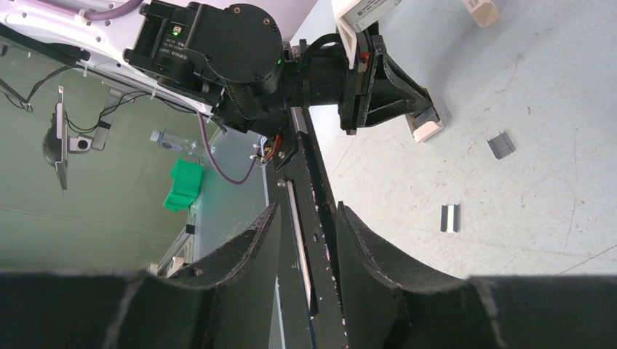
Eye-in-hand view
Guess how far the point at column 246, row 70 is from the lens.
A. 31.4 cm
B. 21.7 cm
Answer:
B.
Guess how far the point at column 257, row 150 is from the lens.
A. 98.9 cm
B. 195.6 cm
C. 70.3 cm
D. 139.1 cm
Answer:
C.
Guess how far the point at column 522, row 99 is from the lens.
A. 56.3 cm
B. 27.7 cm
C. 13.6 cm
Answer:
B.
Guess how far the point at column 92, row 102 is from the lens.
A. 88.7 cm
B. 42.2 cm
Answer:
A.
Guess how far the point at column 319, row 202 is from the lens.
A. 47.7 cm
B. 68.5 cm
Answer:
A.
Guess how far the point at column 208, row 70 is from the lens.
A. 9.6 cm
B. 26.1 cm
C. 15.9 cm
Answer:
B.
